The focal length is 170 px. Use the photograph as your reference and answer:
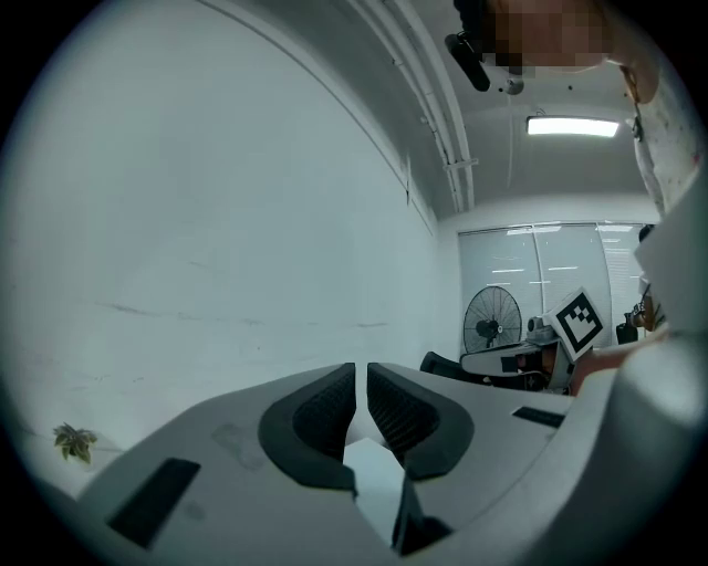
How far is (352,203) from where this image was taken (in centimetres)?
68.5

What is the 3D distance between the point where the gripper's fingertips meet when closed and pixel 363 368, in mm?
676

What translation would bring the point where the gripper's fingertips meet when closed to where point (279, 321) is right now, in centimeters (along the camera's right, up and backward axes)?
(-21.1, -5.3, -30.0)

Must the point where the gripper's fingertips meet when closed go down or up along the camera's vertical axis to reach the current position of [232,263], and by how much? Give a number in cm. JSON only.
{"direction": "up", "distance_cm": 9.2}

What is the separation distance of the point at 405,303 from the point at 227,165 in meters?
1.130

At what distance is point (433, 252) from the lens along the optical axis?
1.965 metres

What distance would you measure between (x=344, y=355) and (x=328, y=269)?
332mm

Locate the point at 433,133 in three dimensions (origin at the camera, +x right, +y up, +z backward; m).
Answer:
(0.692, 1.337, -1.133)

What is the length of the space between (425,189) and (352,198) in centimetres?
179.3

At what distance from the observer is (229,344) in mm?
304

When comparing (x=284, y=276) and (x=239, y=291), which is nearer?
(x=239, y=291)

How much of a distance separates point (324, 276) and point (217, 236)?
33.2 cm

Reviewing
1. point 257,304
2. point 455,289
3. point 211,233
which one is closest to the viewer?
point 211,233

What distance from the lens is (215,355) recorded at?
10.85 inches

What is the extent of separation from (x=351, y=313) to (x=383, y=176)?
878 millimetres

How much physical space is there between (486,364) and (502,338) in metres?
1.626

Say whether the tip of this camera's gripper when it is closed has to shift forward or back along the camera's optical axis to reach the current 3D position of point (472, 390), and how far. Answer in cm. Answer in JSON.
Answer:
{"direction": "back", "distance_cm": 4.8}

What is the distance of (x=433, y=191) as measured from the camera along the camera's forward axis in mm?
2394

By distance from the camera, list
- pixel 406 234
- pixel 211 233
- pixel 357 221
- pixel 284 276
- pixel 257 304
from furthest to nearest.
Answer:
pixel 406 234, pixel 357 221, pixel 284 276, pixel 257 304, pixel 211 233

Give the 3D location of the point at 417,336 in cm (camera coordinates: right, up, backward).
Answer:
(51.7, -47.3, -132.5)

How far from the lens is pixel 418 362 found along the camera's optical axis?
4.468 ft

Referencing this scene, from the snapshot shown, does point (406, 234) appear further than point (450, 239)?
No

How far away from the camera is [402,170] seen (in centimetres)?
128.3

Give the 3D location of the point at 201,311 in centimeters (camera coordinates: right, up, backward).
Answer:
(-31.4, -6.2, -26.5)

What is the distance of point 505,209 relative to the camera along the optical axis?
1.822 metres

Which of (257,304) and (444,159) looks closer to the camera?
(257,304)

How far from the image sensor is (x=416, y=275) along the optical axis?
1.344 metres
